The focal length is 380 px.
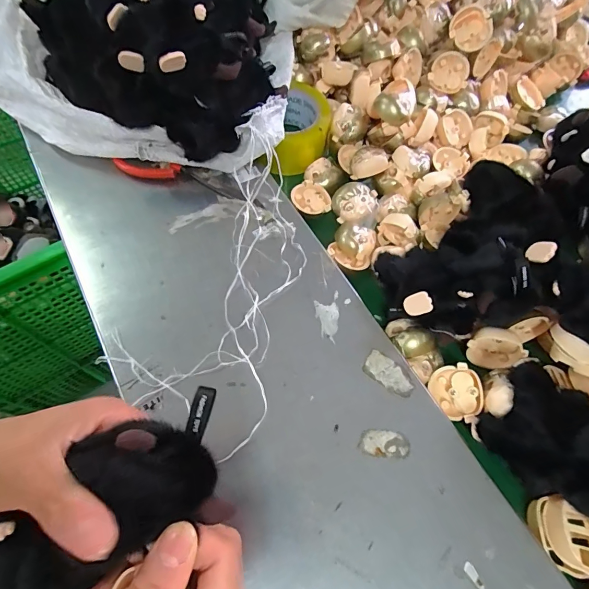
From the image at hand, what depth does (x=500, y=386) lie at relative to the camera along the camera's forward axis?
331 millimetres

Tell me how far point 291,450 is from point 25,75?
470 mm

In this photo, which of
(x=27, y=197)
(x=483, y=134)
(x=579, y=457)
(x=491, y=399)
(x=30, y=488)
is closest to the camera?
(x=30, y=488)

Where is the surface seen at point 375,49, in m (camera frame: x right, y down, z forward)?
(0.104, -0.313, 0.484)

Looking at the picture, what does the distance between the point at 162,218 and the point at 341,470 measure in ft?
1.023

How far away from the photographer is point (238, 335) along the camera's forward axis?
1.181 feet

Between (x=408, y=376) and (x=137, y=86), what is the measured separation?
1.297ft

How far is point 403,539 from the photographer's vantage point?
29.0 cm

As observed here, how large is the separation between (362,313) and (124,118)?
32.2 cm

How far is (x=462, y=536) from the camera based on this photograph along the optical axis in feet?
0.962

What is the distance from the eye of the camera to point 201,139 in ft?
1.305

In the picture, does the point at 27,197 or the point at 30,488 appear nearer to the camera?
the point at 30,488

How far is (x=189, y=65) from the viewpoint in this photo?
1.248 feet

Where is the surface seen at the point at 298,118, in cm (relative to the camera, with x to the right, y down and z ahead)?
(0.5, -24.4, 52.6)

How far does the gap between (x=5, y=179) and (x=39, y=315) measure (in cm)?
60.1

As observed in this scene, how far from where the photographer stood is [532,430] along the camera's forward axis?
11.97 inches

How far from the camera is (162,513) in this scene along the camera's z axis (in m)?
0.189

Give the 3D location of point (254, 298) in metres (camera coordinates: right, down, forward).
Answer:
(-0.040, 0.004, 0.372)

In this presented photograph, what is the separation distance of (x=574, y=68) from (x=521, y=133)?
0.174m

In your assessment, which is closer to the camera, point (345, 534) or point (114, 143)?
point (345, 534)

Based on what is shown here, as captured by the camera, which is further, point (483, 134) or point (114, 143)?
point (483, 134)

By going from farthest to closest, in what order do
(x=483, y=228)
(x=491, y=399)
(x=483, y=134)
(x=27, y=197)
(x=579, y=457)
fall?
(x=27, y=197) > (x=483, y=134) > (x=483, y=228) > (x=491, y=399) > (x=579, y=457)

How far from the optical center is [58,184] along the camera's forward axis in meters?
0.444
